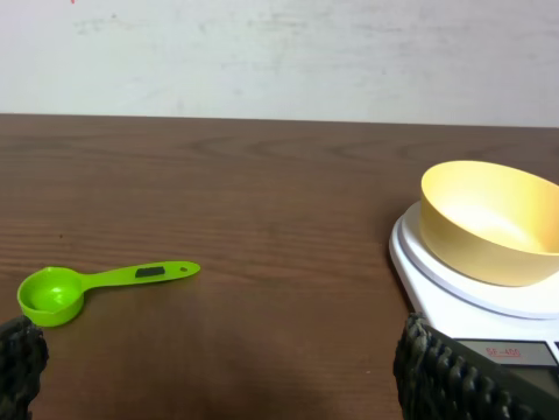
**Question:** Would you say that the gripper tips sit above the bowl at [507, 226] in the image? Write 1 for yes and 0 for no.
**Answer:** 0

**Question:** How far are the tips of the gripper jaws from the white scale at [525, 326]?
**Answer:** About 275 mm

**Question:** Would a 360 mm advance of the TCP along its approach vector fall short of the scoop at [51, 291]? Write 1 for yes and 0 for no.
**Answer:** 0

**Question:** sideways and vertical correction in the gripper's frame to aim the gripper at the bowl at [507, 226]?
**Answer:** Right: 241 mm and down: 81 mm

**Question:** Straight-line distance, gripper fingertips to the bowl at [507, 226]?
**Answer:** About 330 mm

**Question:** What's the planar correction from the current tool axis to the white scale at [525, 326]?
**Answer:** Right: 212 mm and down: 117 mm

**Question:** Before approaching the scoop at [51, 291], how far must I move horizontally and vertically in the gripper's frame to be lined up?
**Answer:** Left: 132 mm and down: 111 mm

